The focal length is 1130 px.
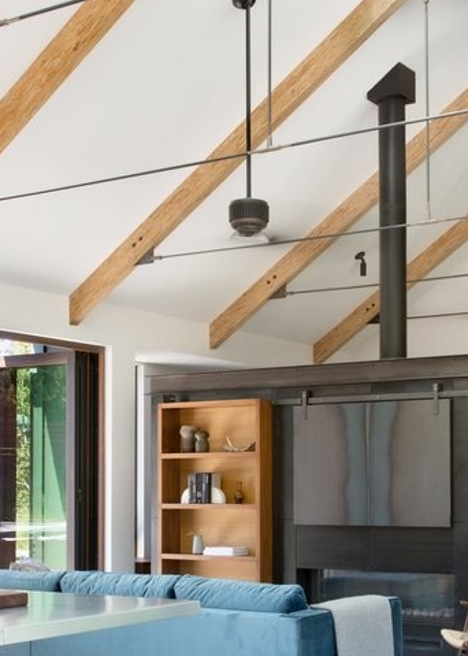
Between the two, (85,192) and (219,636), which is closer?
(219,636)

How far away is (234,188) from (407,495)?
2.99 metres

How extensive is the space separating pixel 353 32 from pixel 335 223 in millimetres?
2534

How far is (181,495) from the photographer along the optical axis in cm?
963

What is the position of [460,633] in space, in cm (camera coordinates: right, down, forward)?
(136, 183, 671)

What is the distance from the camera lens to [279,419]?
887 centimetres

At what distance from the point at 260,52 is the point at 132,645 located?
4.50 meters

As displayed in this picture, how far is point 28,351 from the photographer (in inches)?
445

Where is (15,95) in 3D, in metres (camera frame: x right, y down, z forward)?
(-1.40, -1.49, 7.27)

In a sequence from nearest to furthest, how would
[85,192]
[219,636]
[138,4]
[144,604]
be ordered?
[144,604] → [219,636] → [138,4] → [85,192]

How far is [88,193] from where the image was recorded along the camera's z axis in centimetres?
857

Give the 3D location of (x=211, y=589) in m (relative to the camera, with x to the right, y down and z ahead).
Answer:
(-0.11, 1.27, 5.48)

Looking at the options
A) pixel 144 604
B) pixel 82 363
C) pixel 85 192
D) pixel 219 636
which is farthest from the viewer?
pixel 82 363

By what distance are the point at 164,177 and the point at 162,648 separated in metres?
4.30

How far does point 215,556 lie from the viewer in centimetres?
893

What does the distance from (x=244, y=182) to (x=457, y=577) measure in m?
3.66

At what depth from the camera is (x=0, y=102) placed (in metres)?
7.32

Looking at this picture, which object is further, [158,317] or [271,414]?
[158,317]

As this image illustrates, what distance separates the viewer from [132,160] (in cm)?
846

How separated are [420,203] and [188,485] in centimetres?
376

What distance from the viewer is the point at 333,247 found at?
11007 mm

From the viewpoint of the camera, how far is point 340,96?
919cm
